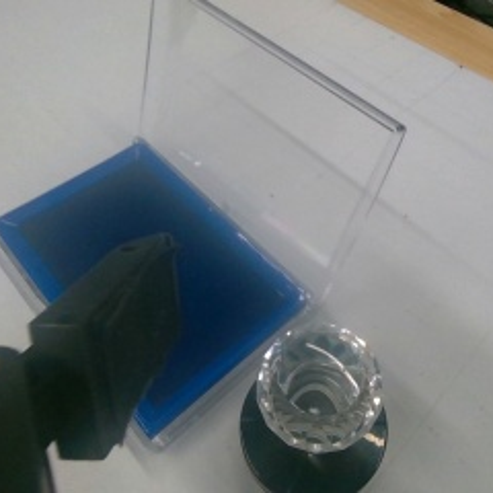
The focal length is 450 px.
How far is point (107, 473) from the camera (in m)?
0.17
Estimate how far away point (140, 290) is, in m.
0.08
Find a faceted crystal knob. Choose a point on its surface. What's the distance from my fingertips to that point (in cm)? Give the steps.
Where the fingertips would meet: pixel (346, 272), depth ≈ 11.2 cm
Faceted crystal knob: pixel (319, 376), depth ≈ 12.0 cm
Ahead = object depth - fingertip depth = 12.0 - 11.2 = 0.8 cm
Right of the fingertips ≈ -0.7 cm
Down from the fingertips ≈ 2.9 cm
Total distance = sqrt(ahead^2 + right^2 + down^2) = sqrt(0.8^2 + (-0.7)^2 + 2.9^2) = 3.1 cm
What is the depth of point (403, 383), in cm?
19.0
